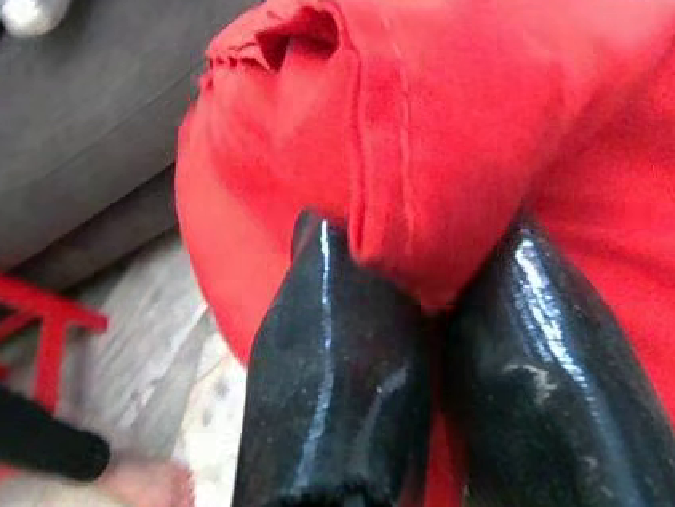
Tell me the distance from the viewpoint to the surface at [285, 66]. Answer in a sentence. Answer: Judging by eye, the surface at [285, 66] is 87 millimetres from the camera.
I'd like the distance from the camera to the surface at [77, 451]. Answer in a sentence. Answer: Judging by eye, the surface at [77, 451] is 940 millimetres from the camera.
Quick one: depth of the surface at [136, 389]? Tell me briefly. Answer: The surface at [136, 389] sits 1202 millimetres from the camera.
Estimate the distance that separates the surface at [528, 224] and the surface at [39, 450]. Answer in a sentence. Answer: In the real scene, the surface at [528, 224] and the surface at [39, 450] are separated by 988 millimetres, point to point.
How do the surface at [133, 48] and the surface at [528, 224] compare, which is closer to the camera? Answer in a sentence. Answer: Weighing the surface at [133, 48] against the surface at [528, 224] for camera distance, the nearer is the surface at [528, 224].
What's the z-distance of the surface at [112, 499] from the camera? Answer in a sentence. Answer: The distance between the lens and the surface at [112, 499] is 1048 millimetres.
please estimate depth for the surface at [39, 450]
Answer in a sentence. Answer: Relative to the camera, the surface at [39, 450] sits at a depth of 910 millimetres.
